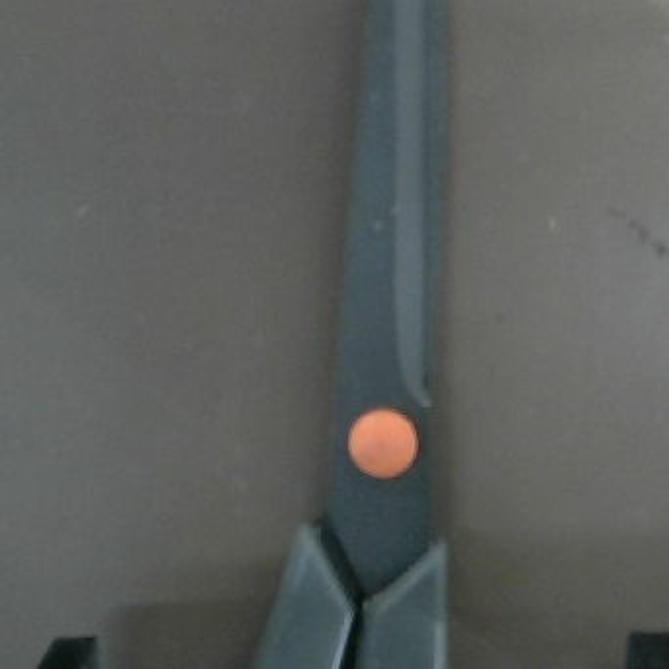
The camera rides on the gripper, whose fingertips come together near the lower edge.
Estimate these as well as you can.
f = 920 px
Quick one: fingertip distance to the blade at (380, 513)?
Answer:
roughly 3.5 centimetres
